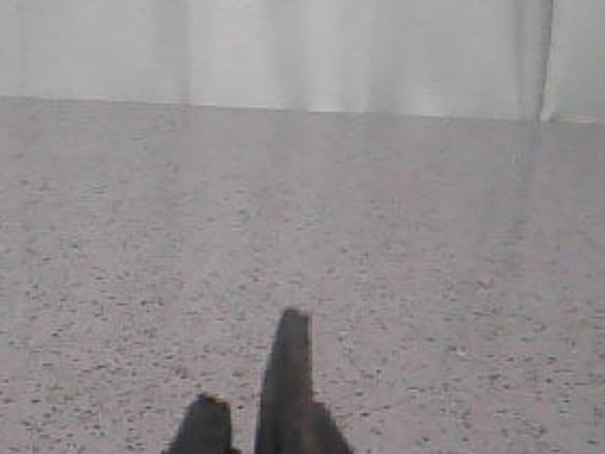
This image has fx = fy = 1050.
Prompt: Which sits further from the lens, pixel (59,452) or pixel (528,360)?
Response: Pixel (528,360) is more distant.

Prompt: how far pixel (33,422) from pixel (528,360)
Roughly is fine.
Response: approx 18 cm

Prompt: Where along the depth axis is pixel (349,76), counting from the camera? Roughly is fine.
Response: That's 77 cm.

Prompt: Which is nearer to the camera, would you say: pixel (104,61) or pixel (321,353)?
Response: Pixel (321,353), it seems.

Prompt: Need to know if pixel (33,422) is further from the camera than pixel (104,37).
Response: No.

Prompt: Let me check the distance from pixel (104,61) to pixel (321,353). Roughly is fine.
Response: Approximately 43 cm.

